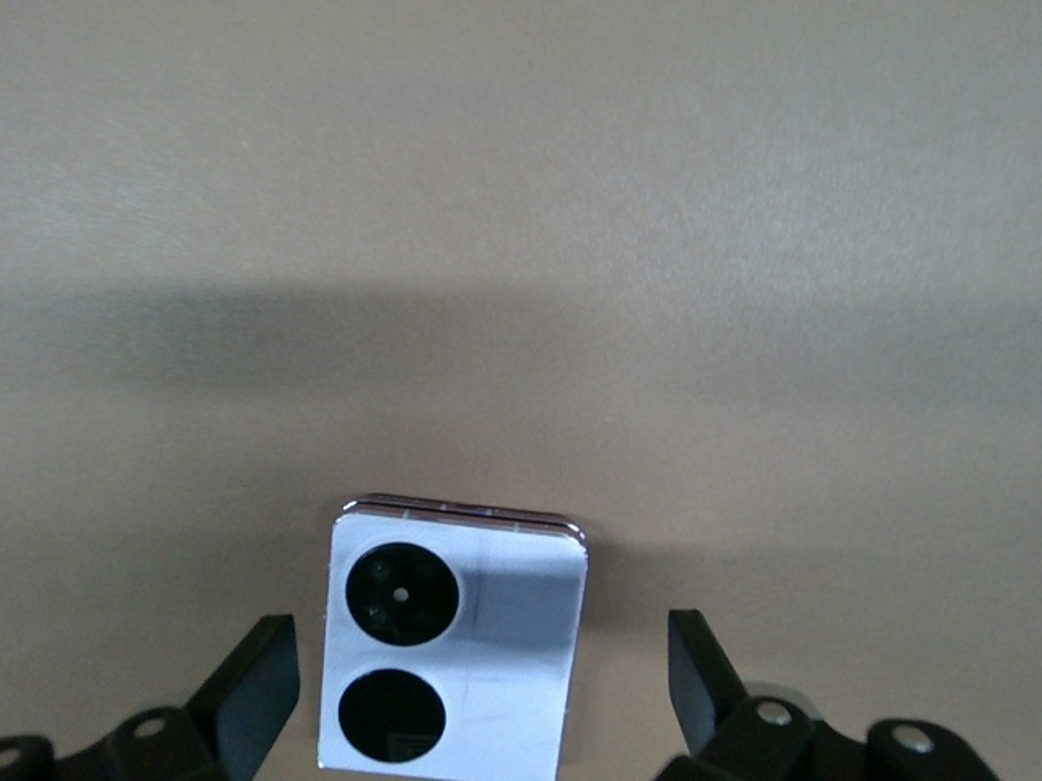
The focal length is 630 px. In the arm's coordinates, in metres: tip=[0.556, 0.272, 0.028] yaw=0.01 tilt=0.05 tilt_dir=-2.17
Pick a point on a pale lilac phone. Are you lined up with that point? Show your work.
Pale lilac phone: at (490, 635)
Going straight down, the gripper lands at: (487, 595)
Error right in the image ≈ 0.000 m
Error up in the image ≈ -0.012 m
Image right, in the arm's axes = (cos(yaw), sin(yaw)) = (cos(0.01), sin(0.01)) = (1.000, 0.010)
Image up, in the arm's axes = (-sin(yaw), cos(yaw)) = (-0.010, 1.000)
Move = error right × image right + error up × image up = 0.000 × (1.000, 0.010) + (-0.012) × (-0.010, 1.000) = (0.000, -0.012) m
Target = tip + move = (0.556, 0.272) + (0.000, -0.012) = (0.556, 0.260) m
Distance to move = √(0.000² + (-0.012)²) = 0.012 m
Lined up (within 0.02 m)? 0.012 < 0.02, so yes
